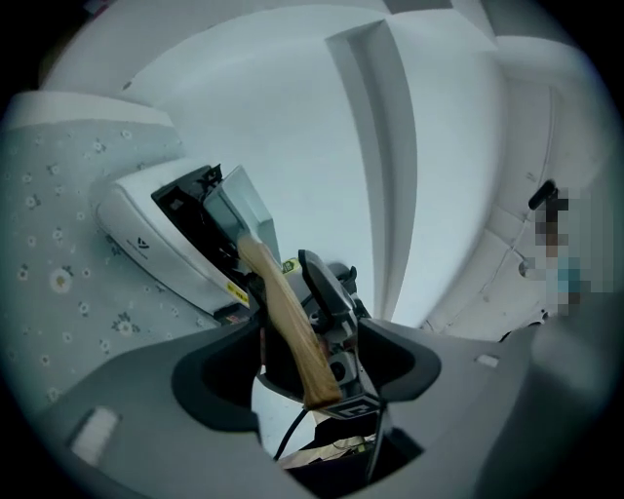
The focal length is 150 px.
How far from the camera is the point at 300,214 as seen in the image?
0.60 m

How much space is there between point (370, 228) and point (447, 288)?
208.7 centimetres

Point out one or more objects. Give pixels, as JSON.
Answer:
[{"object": "handle", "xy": [284, 313]}]

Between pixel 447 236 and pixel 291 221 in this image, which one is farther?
pixel 447 236

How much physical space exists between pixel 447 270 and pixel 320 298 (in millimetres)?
1779

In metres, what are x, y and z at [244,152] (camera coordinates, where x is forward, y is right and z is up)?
(0.409, -0.224, 0.323)

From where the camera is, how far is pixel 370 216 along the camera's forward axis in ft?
2.35

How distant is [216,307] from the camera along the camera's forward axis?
0.15m

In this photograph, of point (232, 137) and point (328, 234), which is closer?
point (232, 137)

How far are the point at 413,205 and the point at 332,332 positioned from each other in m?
0.67

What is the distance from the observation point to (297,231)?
64.5cm

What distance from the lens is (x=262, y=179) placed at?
481 millimetres

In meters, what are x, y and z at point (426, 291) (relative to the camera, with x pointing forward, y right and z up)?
(1.309, 1.219, -0.449)

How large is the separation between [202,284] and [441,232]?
3.729ft

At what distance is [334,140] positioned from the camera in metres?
0.47

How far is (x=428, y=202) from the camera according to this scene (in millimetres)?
569

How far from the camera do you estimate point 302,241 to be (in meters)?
0.68
